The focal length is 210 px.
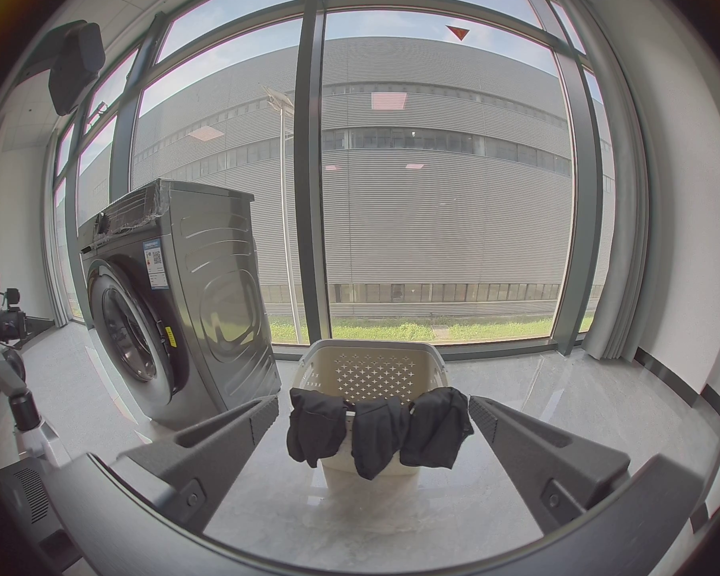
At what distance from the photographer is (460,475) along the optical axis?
451mm

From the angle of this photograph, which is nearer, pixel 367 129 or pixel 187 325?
pixel 187 325

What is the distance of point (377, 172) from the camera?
2.817 ft

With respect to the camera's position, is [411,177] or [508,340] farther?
[508,340]

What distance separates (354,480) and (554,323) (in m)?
1.424

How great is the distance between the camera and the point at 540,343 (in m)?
0.994

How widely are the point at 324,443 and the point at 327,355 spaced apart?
29.9cm

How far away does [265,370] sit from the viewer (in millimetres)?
745

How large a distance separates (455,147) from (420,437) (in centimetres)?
110.3

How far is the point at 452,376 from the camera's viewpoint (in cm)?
91.5

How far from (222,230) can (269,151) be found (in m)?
0.578

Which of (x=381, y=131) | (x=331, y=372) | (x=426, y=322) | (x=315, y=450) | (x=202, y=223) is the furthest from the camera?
(x=426, y=322)

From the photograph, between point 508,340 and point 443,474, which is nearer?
point 443,474

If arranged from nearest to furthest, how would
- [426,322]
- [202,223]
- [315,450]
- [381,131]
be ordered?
1. [315,450]
2. [202,223]
3. [381,131]
4. [426,322]

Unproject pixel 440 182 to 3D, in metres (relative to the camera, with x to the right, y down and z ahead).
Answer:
(0.363, -0.488, 0.852)

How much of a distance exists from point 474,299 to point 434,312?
0.745 ft

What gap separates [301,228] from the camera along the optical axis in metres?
0.812

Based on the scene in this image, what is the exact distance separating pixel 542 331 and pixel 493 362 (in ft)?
1.481

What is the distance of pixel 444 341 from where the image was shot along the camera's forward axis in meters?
1.082

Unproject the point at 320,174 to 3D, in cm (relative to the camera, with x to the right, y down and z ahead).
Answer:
(-18.1, -51.4, 86.7)

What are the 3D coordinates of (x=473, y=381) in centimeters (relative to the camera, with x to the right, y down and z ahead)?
(54.1, 45.0, 85.8)

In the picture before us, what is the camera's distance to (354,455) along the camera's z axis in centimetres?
38.8

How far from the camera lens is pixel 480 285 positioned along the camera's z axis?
3.225 ft
